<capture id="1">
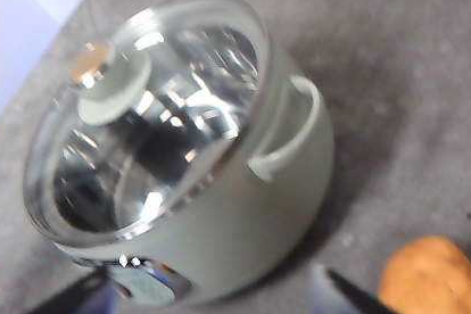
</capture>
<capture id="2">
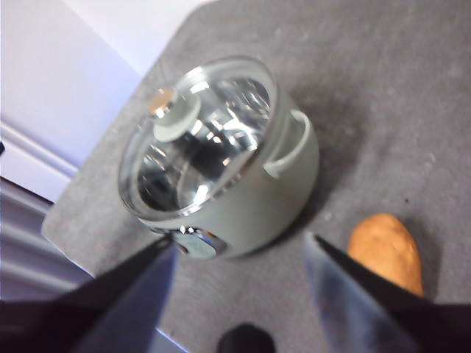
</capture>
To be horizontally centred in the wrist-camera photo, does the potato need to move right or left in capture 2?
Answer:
left
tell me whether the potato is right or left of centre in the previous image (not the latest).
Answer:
right
